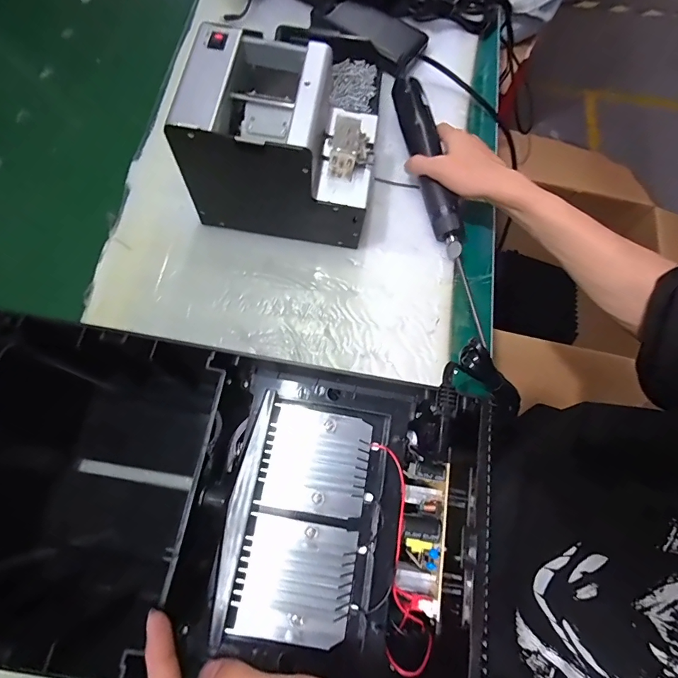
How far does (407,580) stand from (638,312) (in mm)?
318

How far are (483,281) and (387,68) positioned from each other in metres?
0.323

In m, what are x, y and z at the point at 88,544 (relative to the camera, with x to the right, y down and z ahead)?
(-0.214, 0.176, 0.340)

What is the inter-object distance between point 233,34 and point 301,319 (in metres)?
0.269

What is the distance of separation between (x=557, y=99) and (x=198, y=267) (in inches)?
61.24

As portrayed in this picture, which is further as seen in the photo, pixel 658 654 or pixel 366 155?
pixel 366 155

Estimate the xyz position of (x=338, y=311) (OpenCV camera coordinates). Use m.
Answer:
(0.000, -0.031, 0.435)

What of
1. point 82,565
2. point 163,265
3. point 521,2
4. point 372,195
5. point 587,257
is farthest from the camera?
point 521,2

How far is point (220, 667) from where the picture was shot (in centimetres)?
21.9

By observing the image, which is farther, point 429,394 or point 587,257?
point 587,257

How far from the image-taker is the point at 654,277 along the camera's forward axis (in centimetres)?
35.8

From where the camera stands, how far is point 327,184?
398 millimetres

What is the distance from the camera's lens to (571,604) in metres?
0.266

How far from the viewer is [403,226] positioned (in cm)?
47.2

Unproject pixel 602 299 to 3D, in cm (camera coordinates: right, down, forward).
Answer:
(26.0, -3.9, 39.2)

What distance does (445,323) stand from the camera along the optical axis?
17.26 inches

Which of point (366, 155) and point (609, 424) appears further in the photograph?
point (366, 155)

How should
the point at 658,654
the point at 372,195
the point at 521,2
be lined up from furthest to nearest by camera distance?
the point at 521,2 > the point at 372,195 > the point at 658,654

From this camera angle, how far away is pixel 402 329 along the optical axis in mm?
434

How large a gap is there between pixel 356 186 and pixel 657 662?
404 millimetres

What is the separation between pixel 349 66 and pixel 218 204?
0.256 meters

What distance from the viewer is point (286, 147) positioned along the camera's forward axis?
1.080 feet

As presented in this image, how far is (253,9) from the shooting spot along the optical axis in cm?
56.5
